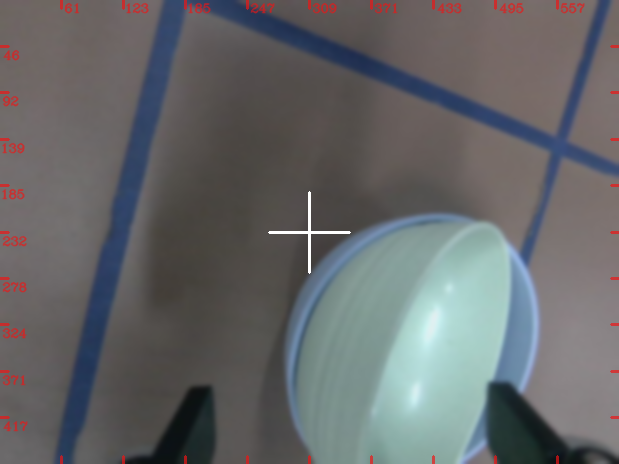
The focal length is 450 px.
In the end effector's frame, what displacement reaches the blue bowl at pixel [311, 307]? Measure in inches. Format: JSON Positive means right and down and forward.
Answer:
{"right_in": -0.5, "down_in": -0.9, "forward_in": 1.2}
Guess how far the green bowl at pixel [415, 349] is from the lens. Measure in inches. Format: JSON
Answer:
{"answer_in": 10.0}
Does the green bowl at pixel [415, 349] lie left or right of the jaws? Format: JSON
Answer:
{"answer": "right"}
